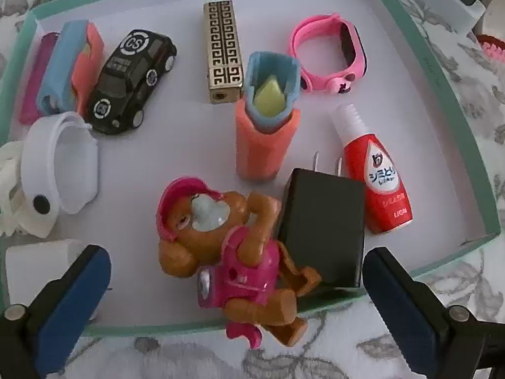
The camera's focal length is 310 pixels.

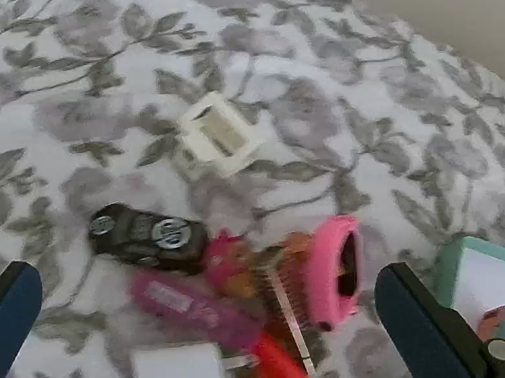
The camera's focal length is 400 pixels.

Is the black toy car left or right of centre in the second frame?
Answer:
left
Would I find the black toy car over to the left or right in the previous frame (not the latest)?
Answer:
left
